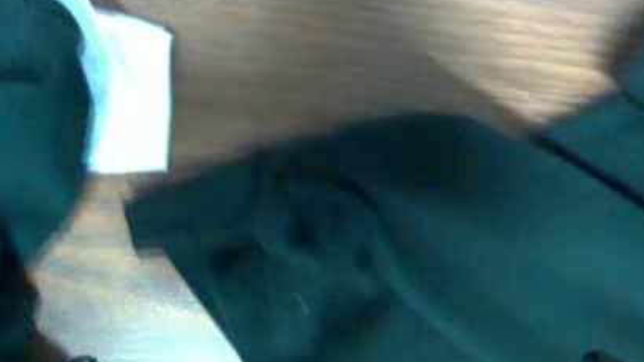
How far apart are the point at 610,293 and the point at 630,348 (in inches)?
0.96

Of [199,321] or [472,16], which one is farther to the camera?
[472,16]

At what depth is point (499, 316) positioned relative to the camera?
0.19m

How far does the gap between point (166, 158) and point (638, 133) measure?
0.19 meters

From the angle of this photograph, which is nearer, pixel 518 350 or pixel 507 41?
pixel 518 350

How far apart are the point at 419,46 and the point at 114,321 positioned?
0.16 metres

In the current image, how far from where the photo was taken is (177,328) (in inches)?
7.36

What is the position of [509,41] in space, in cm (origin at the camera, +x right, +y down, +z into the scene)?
(7.8, -5.8, 21.3)

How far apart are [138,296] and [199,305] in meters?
0.02

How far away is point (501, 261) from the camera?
0.642 feet

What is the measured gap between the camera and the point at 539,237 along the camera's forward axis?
194 mm

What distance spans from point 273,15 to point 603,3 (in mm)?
141

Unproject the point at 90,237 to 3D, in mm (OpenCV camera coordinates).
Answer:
(-84, 21, 187)

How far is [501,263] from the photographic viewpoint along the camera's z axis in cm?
19.6

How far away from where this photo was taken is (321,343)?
188mm

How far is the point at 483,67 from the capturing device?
0.692ft

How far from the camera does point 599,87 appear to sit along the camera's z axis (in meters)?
0.21

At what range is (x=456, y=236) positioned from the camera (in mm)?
193

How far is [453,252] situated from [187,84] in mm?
120

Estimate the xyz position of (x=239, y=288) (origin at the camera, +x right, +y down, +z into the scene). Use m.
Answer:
(-0.030, 0.039, 0.186)

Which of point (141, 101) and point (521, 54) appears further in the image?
point (521, 54)
